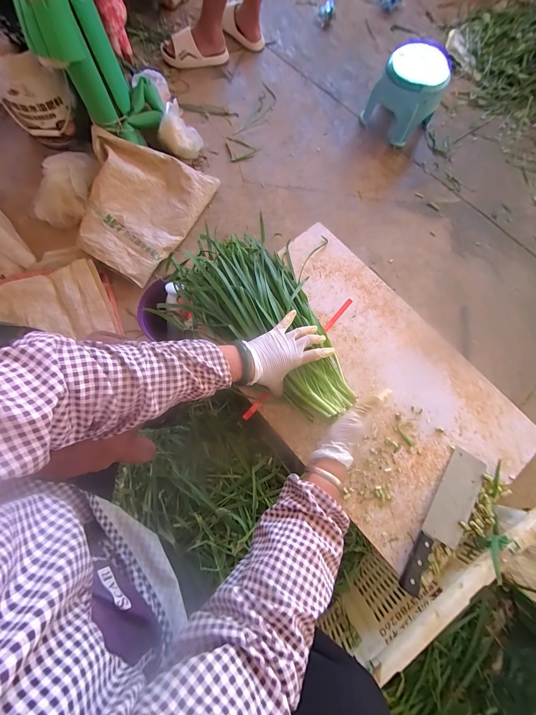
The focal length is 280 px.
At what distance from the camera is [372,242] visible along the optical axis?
41.56 inches

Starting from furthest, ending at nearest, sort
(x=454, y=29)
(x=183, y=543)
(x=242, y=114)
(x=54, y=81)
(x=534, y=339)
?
(x=454, y=29)
(x=242, y=114)
(x=534, y=339)
(x=54, y=81)
(x=183, y=543)

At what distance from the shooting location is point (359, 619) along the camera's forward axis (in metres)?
0.55

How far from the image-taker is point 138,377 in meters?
0.33

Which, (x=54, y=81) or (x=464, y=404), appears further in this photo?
(x=54, y=81)

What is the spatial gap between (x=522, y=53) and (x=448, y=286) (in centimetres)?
127.0

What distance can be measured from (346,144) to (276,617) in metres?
1.57

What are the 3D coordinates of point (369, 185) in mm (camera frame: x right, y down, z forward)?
(417, -706, 1146)

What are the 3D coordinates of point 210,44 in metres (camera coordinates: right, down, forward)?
(-0.260, -1.418, 1.261)

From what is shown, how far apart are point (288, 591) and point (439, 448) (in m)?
0.41

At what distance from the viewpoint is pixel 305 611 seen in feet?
0.96

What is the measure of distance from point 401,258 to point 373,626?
1060 mm

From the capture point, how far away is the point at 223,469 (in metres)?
0.56

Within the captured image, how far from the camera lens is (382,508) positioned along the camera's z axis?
1.701 ft

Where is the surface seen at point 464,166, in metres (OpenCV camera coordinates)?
(0.845, -0.819, 1.195)

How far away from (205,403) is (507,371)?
997 mm

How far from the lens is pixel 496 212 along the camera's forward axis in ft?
3.62

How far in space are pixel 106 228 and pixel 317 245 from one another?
0.70 m

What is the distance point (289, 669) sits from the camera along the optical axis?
25.8 cm

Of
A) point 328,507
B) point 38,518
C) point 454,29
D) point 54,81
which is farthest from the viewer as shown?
point 454,29

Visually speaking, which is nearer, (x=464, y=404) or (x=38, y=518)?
(x=38, y=518)

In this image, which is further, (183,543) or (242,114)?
(242,114)

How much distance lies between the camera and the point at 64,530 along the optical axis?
0.25m
